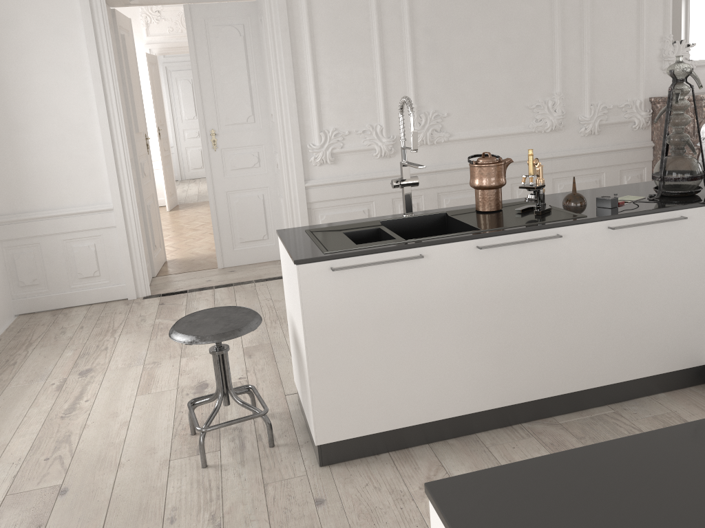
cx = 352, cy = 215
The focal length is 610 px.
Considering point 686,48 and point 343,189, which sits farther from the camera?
point 686,48

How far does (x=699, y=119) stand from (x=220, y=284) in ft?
14.9

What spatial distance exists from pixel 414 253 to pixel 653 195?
1.32 m

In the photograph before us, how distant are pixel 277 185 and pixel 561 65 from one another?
2846 millimetres

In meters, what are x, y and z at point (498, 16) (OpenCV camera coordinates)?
(1.30, -1.78, 5.42)

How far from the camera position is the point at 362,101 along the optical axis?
526cm

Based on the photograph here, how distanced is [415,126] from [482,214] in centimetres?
260

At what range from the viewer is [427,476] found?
2382mm

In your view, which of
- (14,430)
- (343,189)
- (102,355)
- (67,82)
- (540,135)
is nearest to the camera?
(14,430)

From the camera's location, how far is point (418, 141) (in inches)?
212

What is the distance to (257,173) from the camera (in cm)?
572

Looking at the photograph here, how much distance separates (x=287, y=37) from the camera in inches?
196

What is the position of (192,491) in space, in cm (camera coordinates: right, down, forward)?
(-63, 110, 241)

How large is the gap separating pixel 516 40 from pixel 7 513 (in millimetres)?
5028

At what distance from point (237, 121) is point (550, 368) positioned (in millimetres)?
3813

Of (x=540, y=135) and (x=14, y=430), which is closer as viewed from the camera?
(x=14, y=430)

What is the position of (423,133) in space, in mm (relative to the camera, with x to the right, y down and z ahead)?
(630, -723, 5380)

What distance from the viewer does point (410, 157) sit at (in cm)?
544

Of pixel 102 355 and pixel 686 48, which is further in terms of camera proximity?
pixel 686 48

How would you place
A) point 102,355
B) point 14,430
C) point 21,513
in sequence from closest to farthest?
1. point 21,513
2. point 14,430
3. point 102,355

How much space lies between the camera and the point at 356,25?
514cm

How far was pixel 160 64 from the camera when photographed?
1333 cm

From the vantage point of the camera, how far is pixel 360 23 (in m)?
5.15
